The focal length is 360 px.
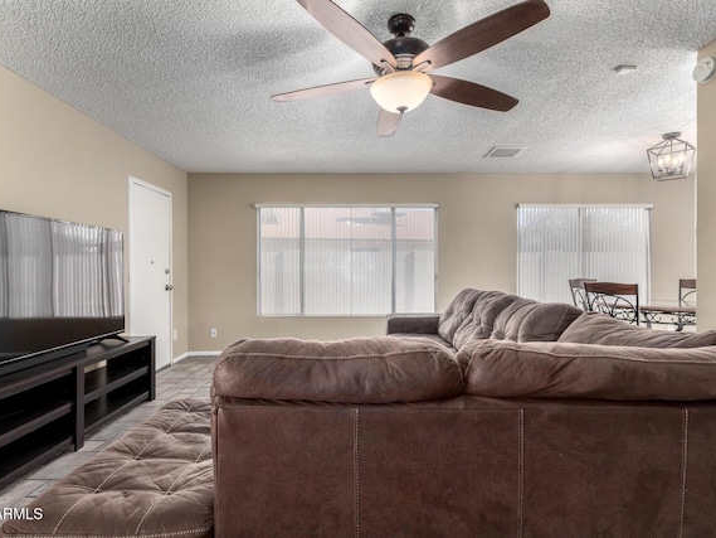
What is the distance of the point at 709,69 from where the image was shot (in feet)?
6.72

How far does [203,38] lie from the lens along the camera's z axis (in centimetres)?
196

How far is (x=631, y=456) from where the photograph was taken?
35.4 inches

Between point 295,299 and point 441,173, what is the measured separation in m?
2.56

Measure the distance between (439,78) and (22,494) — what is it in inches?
117

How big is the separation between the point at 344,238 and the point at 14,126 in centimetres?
324

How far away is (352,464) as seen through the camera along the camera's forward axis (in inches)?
35.0

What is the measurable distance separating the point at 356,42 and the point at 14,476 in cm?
265

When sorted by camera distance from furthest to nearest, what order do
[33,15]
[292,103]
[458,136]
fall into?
[458,136], [292,103], [33,15]

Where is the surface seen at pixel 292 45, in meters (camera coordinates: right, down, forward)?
(-0.37, -1.27, 2.04)

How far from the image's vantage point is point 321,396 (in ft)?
2.93

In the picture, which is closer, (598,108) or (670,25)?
(670,25)

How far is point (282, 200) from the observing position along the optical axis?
4.72 meters

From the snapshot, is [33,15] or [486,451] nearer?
[486,451]

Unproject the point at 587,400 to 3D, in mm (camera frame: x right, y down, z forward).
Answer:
(583, 333, 916)

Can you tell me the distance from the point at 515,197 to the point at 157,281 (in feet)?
14.9

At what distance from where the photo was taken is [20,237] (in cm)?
203

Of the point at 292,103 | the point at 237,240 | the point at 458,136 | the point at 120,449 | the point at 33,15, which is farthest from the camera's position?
the point at 237,240

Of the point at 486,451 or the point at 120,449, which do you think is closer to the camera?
the point at 486,451

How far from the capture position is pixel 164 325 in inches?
160

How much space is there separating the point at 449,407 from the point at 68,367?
233cm

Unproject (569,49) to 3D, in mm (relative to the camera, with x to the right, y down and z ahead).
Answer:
(1230, -1275, 2095)

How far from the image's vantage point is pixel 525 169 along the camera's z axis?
4.61 meters
